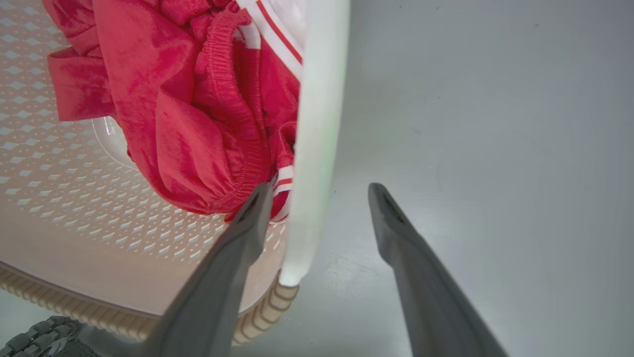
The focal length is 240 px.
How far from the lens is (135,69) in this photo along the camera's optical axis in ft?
0.615

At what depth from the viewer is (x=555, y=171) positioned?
0.221 meters

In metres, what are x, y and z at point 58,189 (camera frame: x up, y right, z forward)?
(-0.013, -0.236, 0.215)

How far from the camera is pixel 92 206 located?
8.41 inches

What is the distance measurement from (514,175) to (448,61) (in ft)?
0.412

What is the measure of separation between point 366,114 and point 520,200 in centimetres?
17.4

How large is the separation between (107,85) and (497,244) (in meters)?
0.418

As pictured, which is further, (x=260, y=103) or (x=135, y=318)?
(x=260, y=103)

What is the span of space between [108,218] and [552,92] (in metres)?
0.395

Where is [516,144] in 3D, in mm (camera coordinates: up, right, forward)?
(29, 184, 219)

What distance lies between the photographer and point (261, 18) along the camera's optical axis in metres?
0.183

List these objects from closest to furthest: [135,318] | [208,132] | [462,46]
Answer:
[135,318] → [208,132] → [462,46]

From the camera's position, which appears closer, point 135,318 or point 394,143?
point 135,318

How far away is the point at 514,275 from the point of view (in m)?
0.258

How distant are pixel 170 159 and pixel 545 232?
1.146ft

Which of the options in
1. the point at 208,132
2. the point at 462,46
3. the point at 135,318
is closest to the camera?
the point at 135,318

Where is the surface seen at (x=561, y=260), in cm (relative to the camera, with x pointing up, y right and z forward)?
(-8.9, 25.9, 24.4)

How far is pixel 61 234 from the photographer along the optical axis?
0.178 metres

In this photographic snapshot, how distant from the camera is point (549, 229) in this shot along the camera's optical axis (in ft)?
0.779

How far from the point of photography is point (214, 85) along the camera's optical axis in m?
0.173

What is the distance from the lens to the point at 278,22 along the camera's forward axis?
18.2 cm

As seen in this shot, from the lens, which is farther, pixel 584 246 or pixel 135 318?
pixel 584 246

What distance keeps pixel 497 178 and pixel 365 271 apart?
17.1 cm
